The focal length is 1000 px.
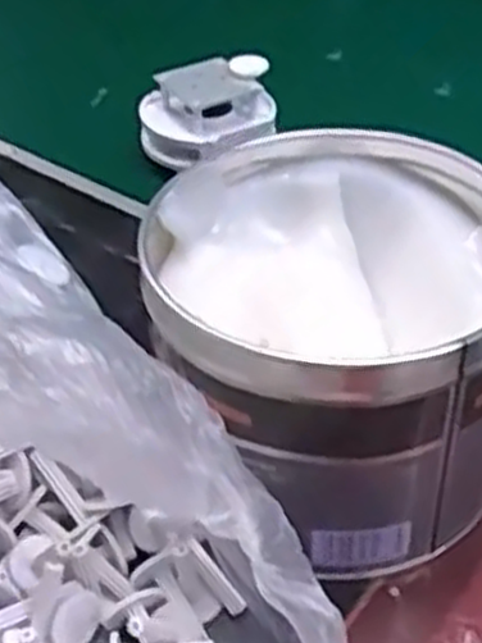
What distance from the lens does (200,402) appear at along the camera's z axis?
0.921 ft

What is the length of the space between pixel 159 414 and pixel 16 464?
8.0cm

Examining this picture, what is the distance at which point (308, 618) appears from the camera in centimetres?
26.1

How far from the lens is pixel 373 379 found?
0.934 feet

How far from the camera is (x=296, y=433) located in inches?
11.87

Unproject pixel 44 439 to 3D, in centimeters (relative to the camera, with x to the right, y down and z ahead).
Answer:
(-5.5, 3.3, 28.0)

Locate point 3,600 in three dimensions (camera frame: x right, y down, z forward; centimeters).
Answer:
(-7.6, 8.9, 31.9)

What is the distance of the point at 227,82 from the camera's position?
0.53 m

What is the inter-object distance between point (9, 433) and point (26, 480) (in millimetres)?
57

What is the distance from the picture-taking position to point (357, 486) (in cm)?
32.3

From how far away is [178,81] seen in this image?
0.54m

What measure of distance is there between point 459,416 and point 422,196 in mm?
97

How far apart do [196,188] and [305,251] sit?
0.05 metres

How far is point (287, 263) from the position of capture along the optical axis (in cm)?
36.7

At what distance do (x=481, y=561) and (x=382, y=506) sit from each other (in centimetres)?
4.5

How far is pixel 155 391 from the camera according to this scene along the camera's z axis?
27.6cm

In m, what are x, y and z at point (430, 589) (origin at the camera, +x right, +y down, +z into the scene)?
(0.065, 0.092, 0.333)
